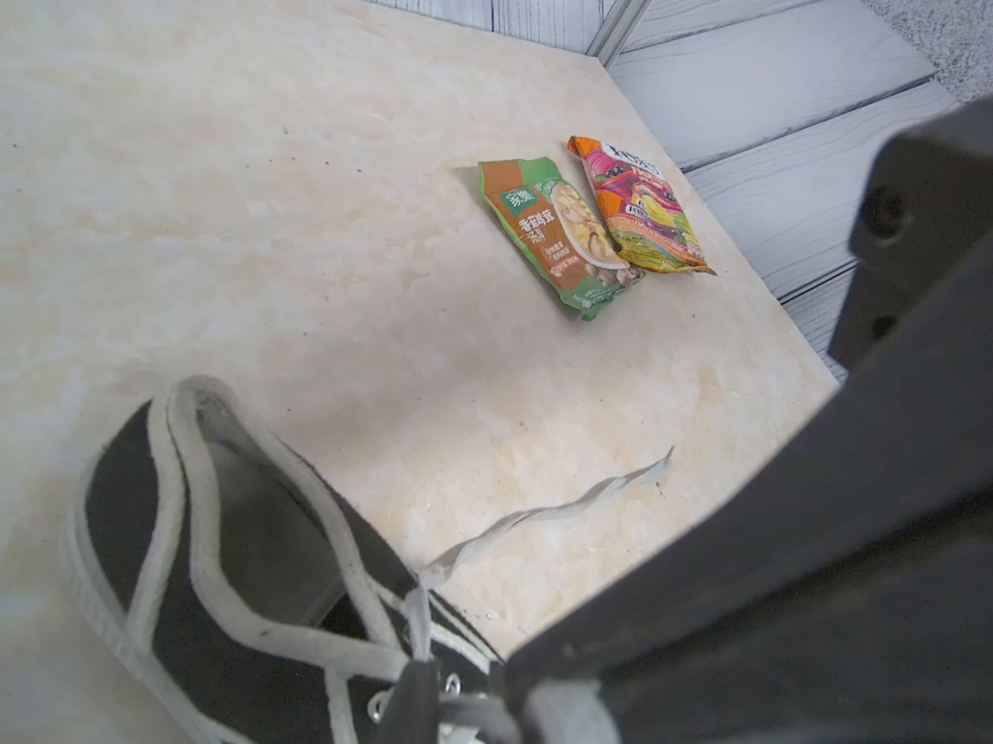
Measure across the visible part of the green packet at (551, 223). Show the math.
Physical span ≈ 14.4 cm
Edge pixels: (501, 160), (612, 300)
Span in pixels = √((612 − 501)² + (300 − 160)²) = 179 px
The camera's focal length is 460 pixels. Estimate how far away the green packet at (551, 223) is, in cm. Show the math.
Depth = focal length × physical span ÷ span in pixels = 460 × 14.4 ÷ 179 = 37.0 cm
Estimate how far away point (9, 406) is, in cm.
17.8
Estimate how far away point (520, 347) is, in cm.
32.2
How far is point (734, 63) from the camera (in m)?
0.587
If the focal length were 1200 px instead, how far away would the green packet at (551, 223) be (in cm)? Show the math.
Depth = focal length × physical span ÷ span in pixels = 1200 × 14.4 ÷ 179 = 96.5 cm
